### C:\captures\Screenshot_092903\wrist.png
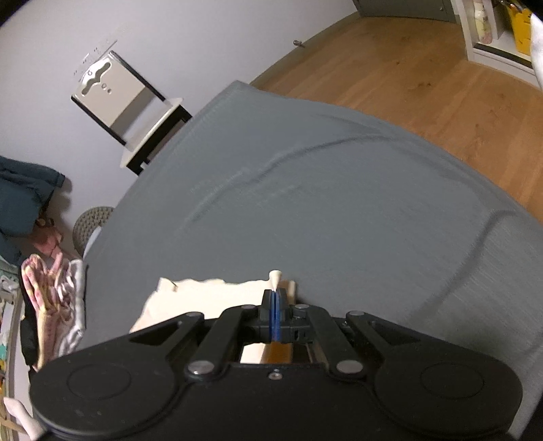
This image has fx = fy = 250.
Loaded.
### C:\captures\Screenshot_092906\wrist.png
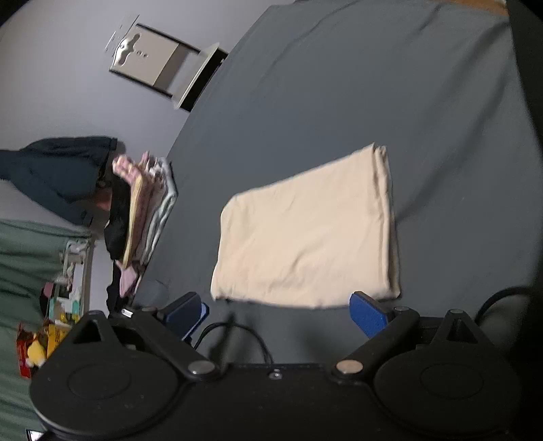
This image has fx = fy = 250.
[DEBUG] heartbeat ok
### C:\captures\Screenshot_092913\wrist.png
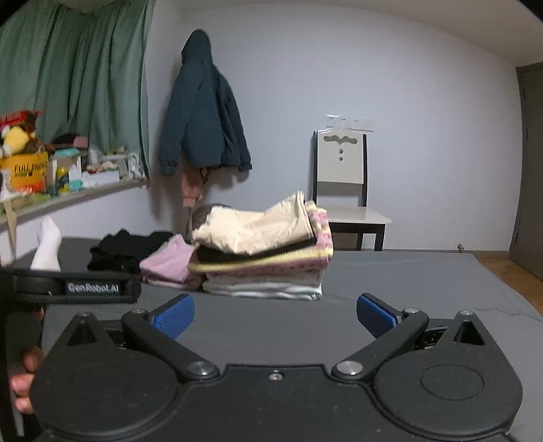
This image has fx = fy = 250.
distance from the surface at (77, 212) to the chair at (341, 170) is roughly 1487 mm
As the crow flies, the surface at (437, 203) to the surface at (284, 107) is 1331 mm.
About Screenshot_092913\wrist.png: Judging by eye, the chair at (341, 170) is 1537 mm from the camera.
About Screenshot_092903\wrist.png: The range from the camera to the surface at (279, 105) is 317 mm.
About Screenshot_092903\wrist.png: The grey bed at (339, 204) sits 189 mm from the camera.
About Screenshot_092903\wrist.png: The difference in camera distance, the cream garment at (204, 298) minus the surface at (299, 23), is -1125 mm.
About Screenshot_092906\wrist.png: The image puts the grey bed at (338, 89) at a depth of 220 mm.
